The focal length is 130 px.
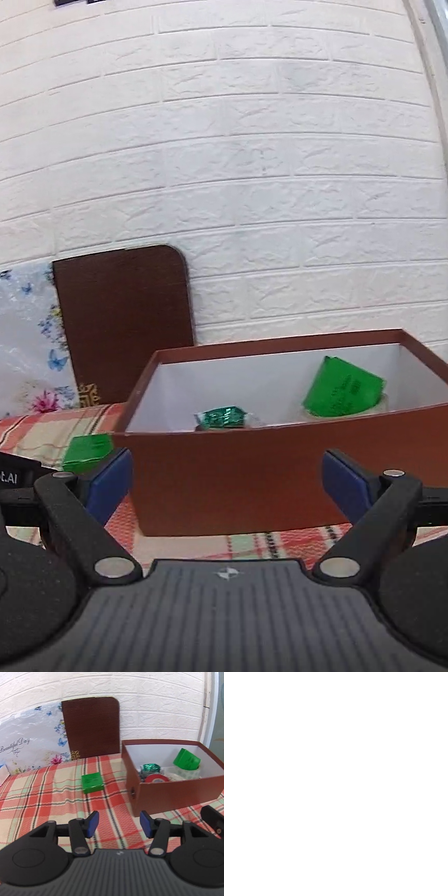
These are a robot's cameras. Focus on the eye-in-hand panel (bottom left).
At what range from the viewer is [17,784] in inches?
15.35

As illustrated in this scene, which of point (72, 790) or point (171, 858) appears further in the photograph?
point (72, 790)

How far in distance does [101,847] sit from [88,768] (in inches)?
10.78

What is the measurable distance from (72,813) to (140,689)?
1.645 ft

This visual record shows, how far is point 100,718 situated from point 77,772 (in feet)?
0.71

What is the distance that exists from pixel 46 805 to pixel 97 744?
302 millimetres

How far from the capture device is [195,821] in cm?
24.9

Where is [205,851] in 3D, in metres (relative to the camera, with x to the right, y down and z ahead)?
(0.049, 0.037, 0.048)

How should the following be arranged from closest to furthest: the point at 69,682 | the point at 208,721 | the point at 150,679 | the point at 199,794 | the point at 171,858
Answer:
the point at 171,858
the point at 199,794
the point at 69,682
the point at 150,679
the point at 208,721

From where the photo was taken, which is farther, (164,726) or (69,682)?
(164,726)

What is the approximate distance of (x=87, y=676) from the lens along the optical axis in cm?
33.7

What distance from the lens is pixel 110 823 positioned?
273 millimetres

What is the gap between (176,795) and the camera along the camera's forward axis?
243mm

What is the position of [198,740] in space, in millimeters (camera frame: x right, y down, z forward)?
(494, -256, 589)

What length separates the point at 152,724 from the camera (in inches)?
19.97

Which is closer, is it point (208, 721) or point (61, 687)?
point (61, 687)

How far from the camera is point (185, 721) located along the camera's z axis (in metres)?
0.52

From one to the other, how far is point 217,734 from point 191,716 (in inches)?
10.36

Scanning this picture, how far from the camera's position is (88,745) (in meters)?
0.48

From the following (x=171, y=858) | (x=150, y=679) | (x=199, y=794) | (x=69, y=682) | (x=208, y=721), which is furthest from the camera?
(x=208, y=721)

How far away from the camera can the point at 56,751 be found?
1.531 feet

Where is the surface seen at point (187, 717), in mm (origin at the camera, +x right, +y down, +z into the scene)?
(376, -339, 501)

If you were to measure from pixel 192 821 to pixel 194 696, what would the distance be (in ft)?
1.97
